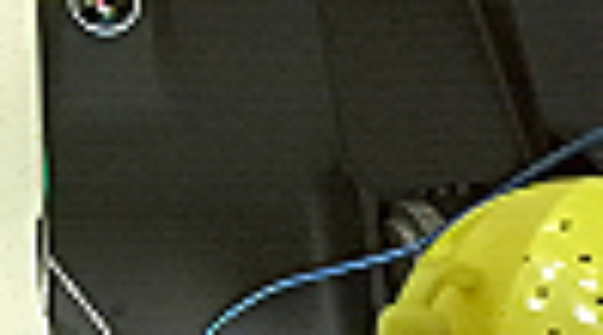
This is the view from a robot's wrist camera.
Operator: Quick one: depth of the point at (x=45, y=124)? Measure in inches.
Robot: 15.9 inches.
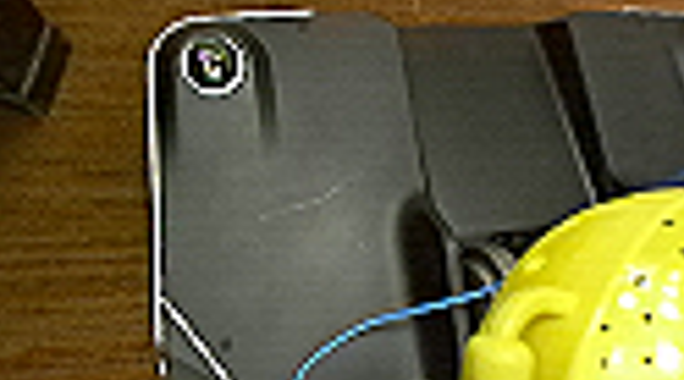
Operator: Quick one: depth of the point at (x=190, y=118)? Measure in inches.
Robot: 17.2 inches.
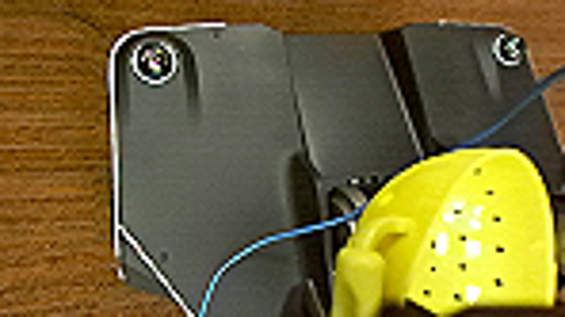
Operator: Quick one: depth of the point at (x=139, y=158)? Measure in inches.
Robot: 15.7 inches.
